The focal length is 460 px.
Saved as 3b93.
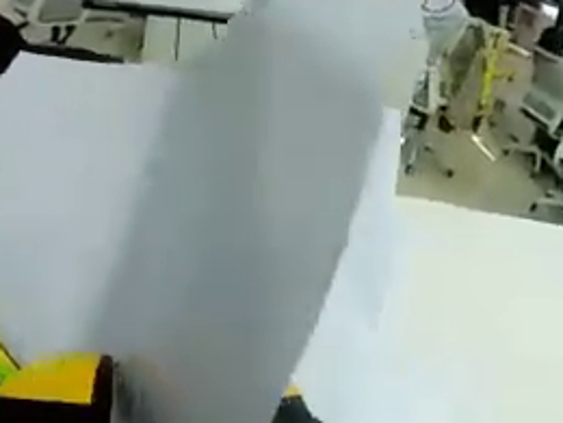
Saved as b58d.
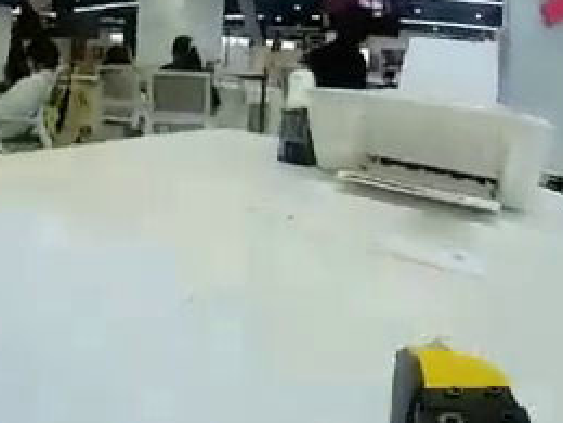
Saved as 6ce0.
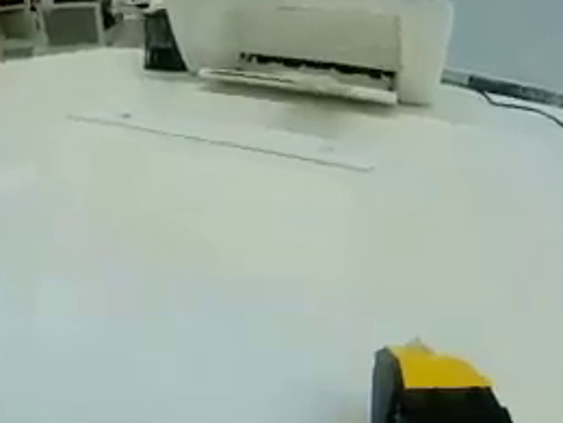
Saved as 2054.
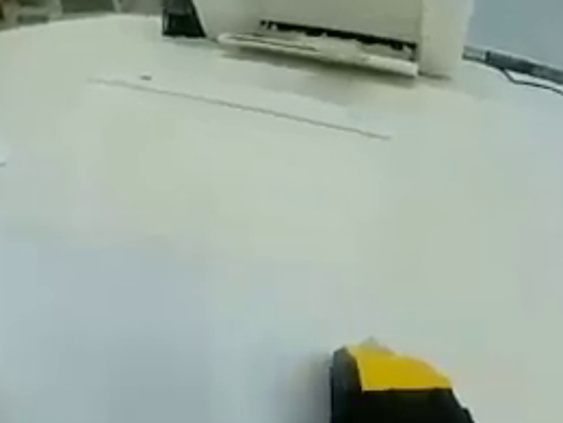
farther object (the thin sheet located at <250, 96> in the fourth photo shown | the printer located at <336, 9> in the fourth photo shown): the printer
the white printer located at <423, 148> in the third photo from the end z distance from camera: 731 mm
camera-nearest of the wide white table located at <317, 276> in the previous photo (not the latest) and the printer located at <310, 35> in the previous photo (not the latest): the wide white table
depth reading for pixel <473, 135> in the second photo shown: 665 mm
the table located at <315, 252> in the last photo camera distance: 188 mm
